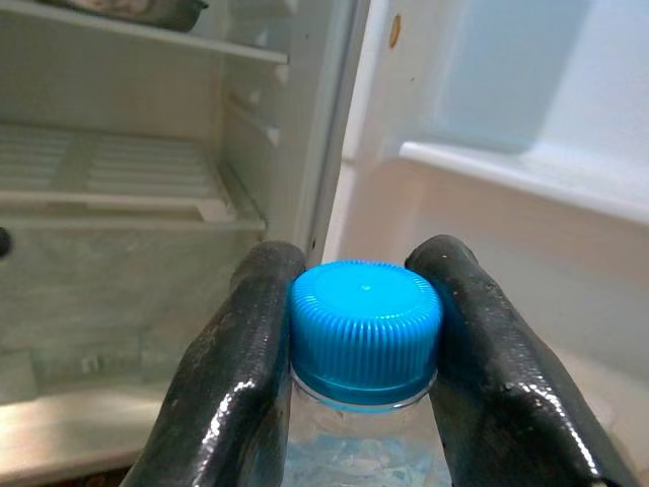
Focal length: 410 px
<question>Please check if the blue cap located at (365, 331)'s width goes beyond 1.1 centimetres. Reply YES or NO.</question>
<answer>YES</answer>
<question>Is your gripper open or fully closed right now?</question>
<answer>It is partly open, with its fingers on either side of a capped bottle.</answer>
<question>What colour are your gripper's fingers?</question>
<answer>Shiny black</answer>
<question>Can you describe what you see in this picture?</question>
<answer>Two black gripper fingers are around the top of a clear bottle with a blue cap, in front of an open, mostly empty fridge.</answer>
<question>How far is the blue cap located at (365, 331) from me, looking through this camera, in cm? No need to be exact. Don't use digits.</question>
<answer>Seven centimetres</answer>
